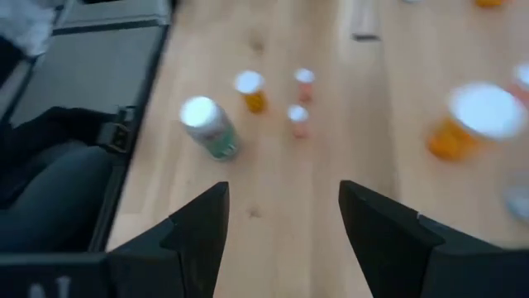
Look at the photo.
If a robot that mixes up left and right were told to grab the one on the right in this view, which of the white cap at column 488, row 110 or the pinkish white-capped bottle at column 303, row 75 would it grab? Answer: The pinkish white-capped bottle.
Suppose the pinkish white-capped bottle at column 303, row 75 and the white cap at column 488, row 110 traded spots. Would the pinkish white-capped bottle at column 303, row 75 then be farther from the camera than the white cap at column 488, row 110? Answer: No.
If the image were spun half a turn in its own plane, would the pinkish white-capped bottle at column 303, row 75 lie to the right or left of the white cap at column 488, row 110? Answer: Right.
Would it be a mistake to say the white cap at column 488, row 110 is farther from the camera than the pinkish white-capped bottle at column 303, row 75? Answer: Yes.
